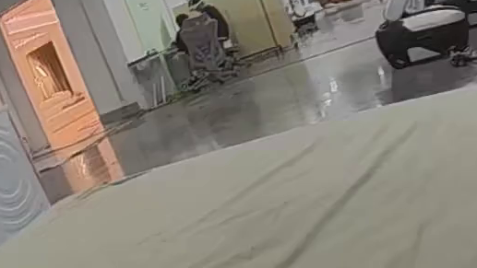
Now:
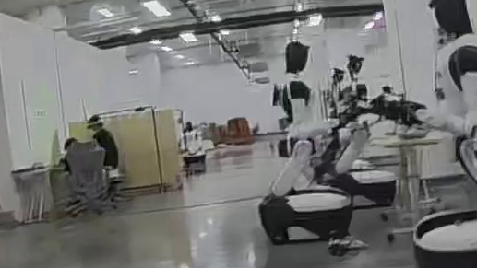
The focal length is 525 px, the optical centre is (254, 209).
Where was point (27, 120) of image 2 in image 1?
[131, 13]
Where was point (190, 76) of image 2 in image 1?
out of view
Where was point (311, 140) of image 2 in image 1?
out of view
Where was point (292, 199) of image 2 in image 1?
[406, 21]
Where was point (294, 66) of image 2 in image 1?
out of view
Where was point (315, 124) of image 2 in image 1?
out of view
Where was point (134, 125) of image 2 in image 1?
out of view
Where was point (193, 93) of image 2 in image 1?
out of view
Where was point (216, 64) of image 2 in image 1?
out of view
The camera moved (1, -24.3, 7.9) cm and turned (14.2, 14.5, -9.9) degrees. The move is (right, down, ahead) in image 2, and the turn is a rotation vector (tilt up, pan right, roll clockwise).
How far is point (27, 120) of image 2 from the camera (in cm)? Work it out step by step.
Same point in image 1: (131, 13)
Lens distortion: too large to triangulate
Depth ~ 739.0 cm
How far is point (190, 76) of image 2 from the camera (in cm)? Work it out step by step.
Same point in image 1: out of view, so can't triangulate
Depth ~ 821.8 cm
